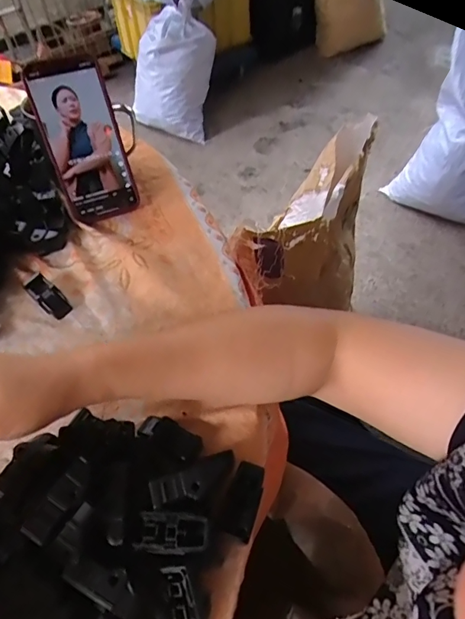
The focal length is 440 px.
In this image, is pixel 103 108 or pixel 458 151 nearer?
pixel 103 108

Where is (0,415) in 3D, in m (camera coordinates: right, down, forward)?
(-0.132, 0.060, 0.252)

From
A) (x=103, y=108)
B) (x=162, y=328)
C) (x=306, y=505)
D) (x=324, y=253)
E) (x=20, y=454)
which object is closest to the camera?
(x=20, y=454)

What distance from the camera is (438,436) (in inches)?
11.77

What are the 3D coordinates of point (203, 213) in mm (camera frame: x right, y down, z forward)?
(-32, -106, 487)

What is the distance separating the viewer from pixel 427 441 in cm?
31.1

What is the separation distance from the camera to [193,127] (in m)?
1.397

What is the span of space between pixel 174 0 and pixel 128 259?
3.383 ft

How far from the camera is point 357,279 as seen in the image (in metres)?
1.318

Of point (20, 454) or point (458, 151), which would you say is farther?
point (458, 151)

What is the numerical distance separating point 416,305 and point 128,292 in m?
1.118

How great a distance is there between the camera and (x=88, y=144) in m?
0.451

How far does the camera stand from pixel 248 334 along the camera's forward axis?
328 mm

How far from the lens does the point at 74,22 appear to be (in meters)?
1.553

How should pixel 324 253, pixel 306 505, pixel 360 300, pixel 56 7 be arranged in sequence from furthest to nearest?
pixel 56 7
pixel 360 300
pixel 324 253
pixel 306 505

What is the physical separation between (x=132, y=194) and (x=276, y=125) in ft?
3.339

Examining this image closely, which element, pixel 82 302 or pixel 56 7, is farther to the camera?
pixel 56 7

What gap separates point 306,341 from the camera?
341 mm

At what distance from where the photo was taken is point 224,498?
0.982 ft

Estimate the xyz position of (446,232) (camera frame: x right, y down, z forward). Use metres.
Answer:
(0.687, -0.248, 1.425)

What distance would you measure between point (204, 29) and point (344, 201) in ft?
2.382

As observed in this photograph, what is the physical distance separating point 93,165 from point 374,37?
73.1 cm

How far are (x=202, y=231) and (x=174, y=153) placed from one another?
1.104 metres
